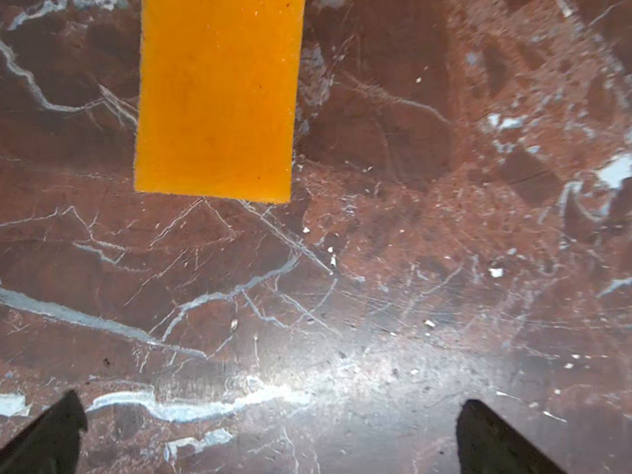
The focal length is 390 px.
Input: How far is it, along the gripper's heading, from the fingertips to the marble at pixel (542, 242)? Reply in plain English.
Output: That'd be 11 centimeters.
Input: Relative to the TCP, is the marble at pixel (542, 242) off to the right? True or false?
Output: True.
